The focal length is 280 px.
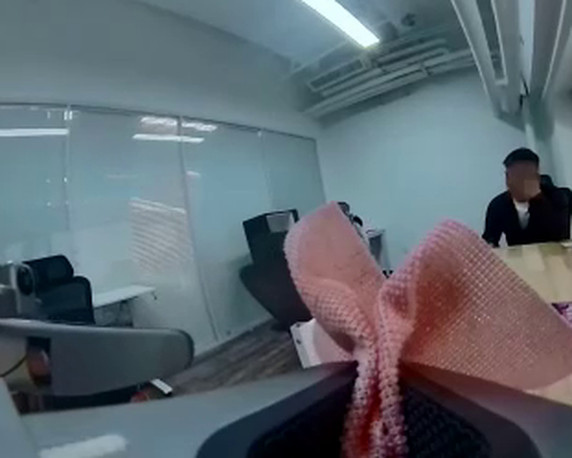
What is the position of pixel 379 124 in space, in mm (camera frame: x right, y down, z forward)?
(1279, -1527, 3659)

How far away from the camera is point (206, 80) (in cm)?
302.9

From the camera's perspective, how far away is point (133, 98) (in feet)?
8.220

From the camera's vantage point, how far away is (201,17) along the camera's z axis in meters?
2.727

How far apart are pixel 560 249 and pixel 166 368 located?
1364 millimetres

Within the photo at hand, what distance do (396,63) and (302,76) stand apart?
1.456 metres

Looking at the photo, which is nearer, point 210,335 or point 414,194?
point 210,335

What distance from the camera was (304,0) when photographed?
71.28 inches

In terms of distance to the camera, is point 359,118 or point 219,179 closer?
point 219,179

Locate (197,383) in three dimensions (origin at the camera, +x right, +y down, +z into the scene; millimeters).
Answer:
(-731, 1163, 2064)

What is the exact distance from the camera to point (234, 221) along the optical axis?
10.470ft

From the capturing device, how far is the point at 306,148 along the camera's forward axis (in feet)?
13.601

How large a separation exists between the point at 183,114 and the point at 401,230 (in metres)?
3.043

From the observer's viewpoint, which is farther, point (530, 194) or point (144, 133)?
point (144, 133)

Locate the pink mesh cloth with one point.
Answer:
(431, 302)

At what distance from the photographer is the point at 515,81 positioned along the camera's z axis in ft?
5.198

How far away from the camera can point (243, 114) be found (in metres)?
3.371

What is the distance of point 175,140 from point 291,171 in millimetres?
1607
